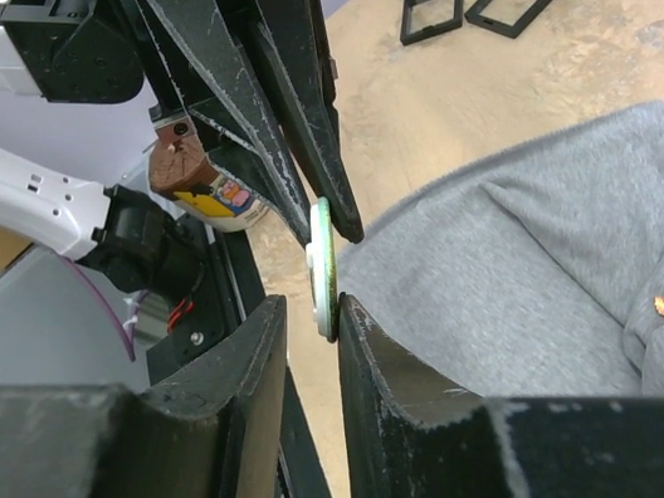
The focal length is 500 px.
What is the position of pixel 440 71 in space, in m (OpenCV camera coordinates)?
(0.114, -0.188, 0.523)

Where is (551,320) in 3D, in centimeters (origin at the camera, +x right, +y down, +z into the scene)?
(15.9, 5.1, 36.3)

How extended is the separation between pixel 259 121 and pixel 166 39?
0.172 feet

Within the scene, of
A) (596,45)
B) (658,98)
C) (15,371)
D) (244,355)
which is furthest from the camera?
(15,371)

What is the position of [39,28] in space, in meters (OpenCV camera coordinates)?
(-0.145, -0.110, 0.237)

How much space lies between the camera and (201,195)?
0.515 m

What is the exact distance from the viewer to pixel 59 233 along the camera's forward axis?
0.430 m

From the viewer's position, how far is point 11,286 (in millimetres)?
822

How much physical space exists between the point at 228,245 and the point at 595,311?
0.388 m

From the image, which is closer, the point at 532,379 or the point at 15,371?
the point at 532,379

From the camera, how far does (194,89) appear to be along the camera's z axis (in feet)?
0.578

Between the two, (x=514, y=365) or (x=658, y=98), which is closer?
(x=514, y=365)

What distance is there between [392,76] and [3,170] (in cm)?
39.9

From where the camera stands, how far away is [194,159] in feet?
1.621

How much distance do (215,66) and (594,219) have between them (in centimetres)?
31.7

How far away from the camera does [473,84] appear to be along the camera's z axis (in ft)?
1.617

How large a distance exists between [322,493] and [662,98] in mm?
412

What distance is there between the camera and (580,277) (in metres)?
0.359

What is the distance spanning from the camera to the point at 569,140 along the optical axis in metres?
0.412

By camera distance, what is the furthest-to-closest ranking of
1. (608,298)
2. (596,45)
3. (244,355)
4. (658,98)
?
(596,45)
(658,98)
(608,298)
(244,355)

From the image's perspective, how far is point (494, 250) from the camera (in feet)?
1.334

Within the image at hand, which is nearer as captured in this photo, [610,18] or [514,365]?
[514,365]

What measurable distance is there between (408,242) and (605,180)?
0.163 meters
